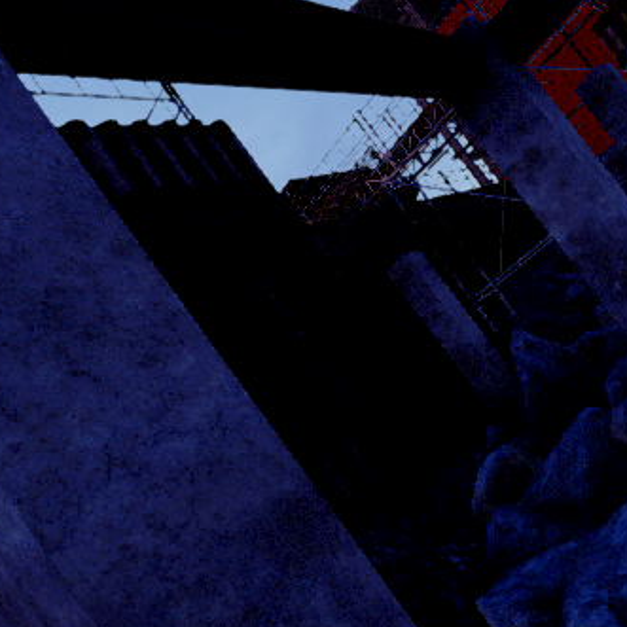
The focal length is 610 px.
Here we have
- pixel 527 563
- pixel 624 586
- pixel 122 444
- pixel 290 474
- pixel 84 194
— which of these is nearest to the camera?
pixel 122 444

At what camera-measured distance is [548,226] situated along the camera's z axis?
17.5ft

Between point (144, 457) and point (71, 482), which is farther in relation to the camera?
point (144, 457)

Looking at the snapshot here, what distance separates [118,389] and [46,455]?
0.22m

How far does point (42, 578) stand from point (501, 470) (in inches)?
206

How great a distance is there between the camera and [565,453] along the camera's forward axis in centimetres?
505

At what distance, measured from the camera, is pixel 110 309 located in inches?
64.3

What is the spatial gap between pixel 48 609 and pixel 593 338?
26.3 ft

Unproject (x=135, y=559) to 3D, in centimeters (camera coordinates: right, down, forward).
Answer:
(-35, 51, 131)

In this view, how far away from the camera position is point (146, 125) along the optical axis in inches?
378

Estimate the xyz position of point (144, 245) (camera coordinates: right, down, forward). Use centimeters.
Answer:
(-207, -85, 846)

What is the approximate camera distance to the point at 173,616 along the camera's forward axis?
1.28 meters

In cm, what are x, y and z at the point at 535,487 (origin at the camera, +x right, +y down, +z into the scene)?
(205, 161, 523)

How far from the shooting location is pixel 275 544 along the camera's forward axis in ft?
4.85

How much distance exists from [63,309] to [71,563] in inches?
23.4

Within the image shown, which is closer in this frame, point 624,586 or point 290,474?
point 290,474

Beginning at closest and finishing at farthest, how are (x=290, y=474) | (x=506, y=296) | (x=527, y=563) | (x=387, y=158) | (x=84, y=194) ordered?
(x=290, y=474) < (x=84, y=194) < (x=527, y=563) < (x=387, y=158) < (x=506, y=296)

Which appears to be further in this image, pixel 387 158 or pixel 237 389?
pixel 387 158

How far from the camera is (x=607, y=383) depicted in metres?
6.68

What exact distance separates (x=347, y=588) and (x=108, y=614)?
56 cm

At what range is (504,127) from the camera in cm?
537

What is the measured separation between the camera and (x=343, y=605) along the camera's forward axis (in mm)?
1473

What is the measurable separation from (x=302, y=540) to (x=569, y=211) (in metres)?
4.58
